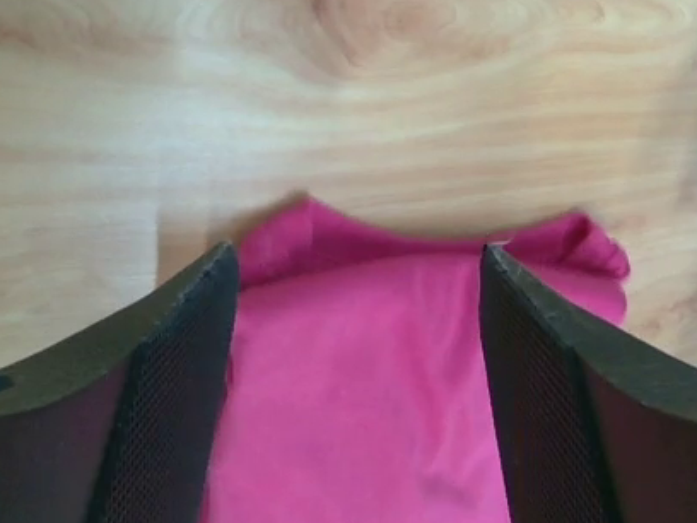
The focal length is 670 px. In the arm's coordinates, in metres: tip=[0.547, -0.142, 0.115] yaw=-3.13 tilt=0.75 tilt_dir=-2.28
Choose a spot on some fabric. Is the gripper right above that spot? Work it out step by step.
Fabric: pixel (356, 469)
Going straight down, the gripper lands at: (210, 155)
Error right in the picture ≈ 0.041 m
Error up in the picture ≈ -0.128 m
Picture right, in the arm's axes = (cos(yaw), sin(yaw)) = (cos(-3.13), sin(-3.13)) = (-1.000, -0.012)
Picture up, in the arm's axes = (-sin(yaw), cos(yaw)) = (0.012, -1.000)
Move = error right * picture right + error up * picture up = 0.041 * (-1.000, -0.012) + (-0.128) * (0.012, -1.000) = (-0.043, 0.128) m
Target = tip + move = (0.547, -0.142) + (-0.043, 0.128) = (0.504, -0.014) m
Distance to move = sqrt((-0.043)^2 + 0.128^2) = 0.135 m
Lined up (within 0.02 m)? 0.135 >= 0.02, so no
